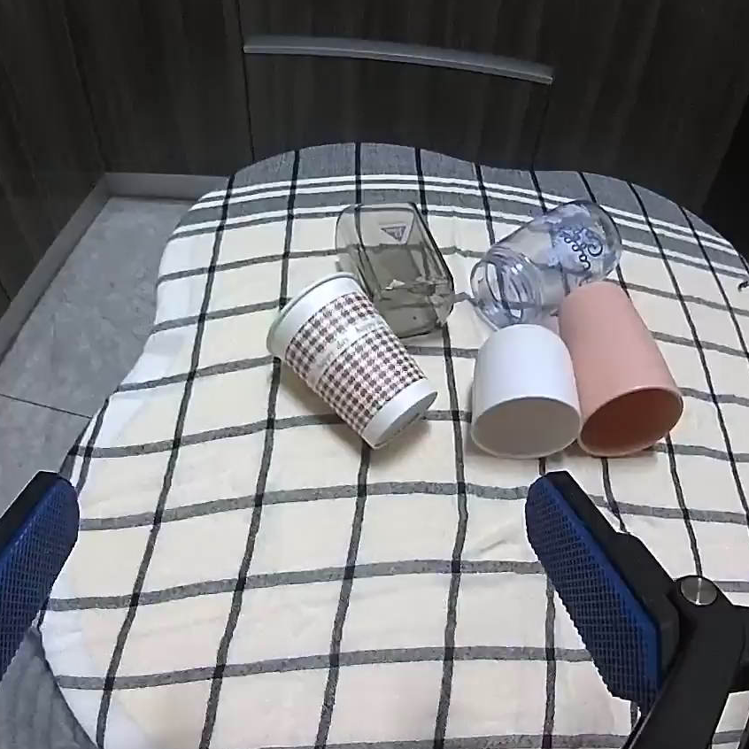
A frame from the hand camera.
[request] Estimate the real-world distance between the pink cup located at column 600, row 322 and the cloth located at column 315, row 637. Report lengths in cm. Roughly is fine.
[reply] Around 26 centimeters.
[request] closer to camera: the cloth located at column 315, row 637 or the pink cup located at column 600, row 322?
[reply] The cloth.
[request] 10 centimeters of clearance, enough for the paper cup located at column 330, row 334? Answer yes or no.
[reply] Yes.
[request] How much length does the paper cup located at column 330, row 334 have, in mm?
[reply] Around 100 millimeters.
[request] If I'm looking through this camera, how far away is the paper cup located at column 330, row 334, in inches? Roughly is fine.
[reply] Around 12 inches.
